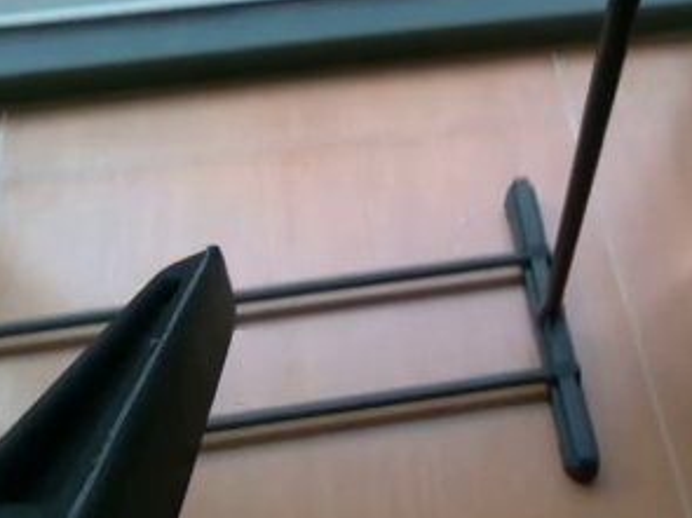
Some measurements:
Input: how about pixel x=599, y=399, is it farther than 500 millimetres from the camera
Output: Yes.
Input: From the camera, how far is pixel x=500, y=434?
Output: 753 millimetres.
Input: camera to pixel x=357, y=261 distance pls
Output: 858 millimetres.
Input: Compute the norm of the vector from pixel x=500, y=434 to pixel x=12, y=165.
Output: 647 millimetres.
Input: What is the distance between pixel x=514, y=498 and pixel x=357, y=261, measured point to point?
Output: 308 millimetres.
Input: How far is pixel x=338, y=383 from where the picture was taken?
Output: 800 millimetres.
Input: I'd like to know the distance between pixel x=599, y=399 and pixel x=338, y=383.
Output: 271 millimetres.
